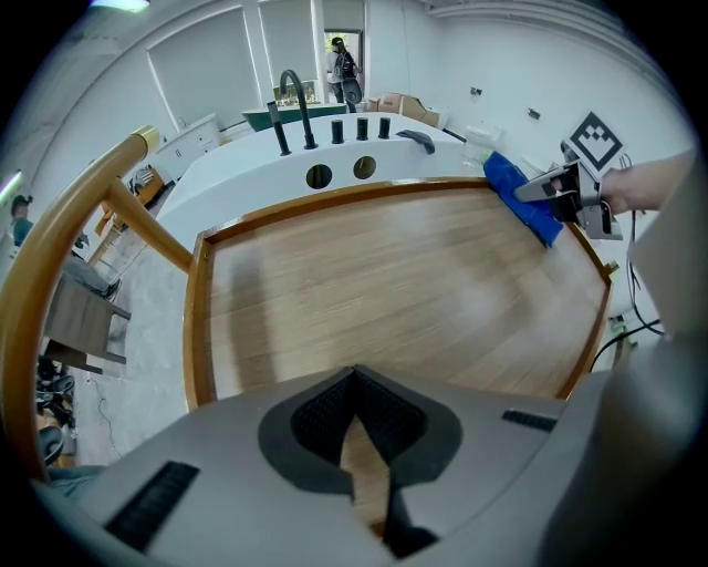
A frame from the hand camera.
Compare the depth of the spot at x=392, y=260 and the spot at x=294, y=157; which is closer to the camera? spot at x=392, y=260
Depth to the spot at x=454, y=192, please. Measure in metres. 0.192
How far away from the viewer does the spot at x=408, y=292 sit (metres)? 0.132
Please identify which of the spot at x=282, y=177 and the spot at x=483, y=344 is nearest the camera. spot at x=483, y=344
